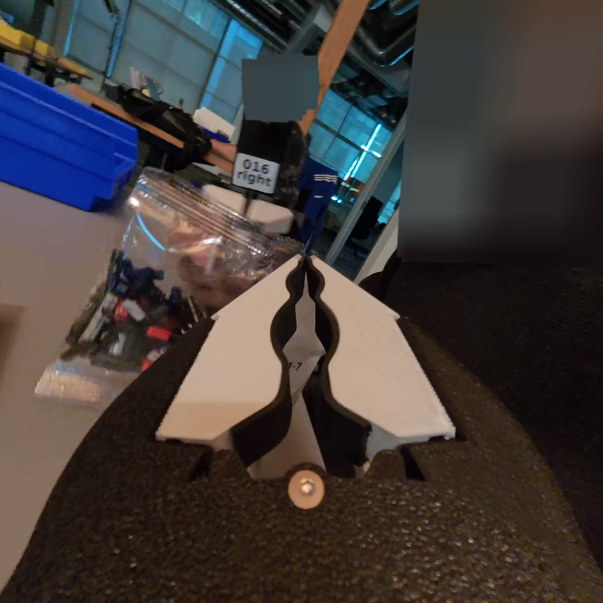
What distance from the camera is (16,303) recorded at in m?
0.223

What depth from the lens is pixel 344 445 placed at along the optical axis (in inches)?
2.98

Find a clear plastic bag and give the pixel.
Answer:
(178,260)

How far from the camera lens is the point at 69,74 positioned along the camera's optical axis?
3632 mm

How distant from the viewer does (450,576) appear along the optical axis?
44mm

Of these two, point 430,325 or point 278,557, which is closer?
point 278,557

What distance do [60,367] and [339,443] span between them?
0.597 ft

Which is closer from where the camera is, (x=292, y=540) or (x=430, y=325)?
(x=292, y=540)

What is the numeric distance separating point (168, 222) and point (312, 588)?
150 millimetres

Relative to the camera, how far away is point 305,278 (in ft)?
0.452

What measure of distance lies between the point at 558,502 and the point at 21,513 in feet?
0.593

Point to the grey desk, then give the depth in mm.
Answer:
(28, 251), 279 mm

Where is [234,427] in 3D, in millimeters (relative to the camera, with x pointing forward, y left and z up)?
(66, 13, -26)

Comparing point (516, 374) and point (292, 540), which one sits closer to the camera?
point (292, 540)

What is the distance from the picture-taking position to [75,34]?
4.890 meters

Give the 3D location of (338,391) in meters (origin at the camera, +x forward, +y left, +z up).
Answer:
(0.074, -0.009, -0.021)

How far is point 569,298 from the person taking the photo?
18.9 centimetres

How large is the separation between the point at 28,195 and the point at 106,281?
0.331m

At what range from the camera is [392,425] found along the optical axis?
0.066 m
